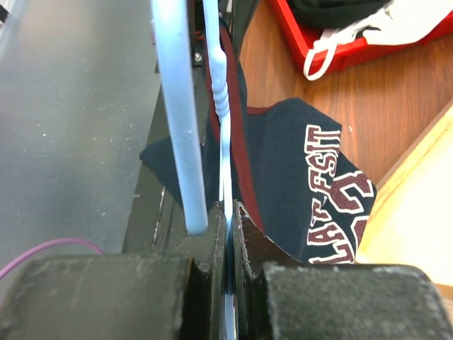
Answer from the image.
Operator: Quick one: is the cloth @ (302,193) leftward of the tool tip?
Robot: No.
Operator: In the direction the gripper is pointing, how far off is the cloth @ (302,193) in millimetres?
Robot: Moving straight along its axis, the tool tip reaches the level of the cloth @ (302,193) after 108 millimetres.
